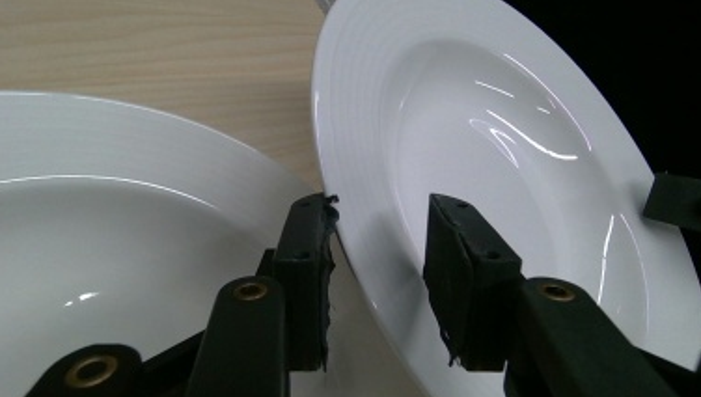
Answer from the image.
Depth of the spot at column 226, row 90 from the viewer? Round it.
=> Roughly 9 in.
What's the length of the vector from the spot at column 364, row 207 to the spot at column 112, row 338? Round it.
=> Best guess: 4 in.
Estimate the distance that separates the spot at column 71, row 319 and the spot at column 260, row 312. Round it.
=> I'd say 4 in.
How far is the spot at column 364, row 207 from where the picture was taken? Round it.
=> Estimated at 4 in.
What's the length of the vector from the spot at column 226, row 90 to the spot at column 496, row 280? Round it.
=> My estimate is 8 in.
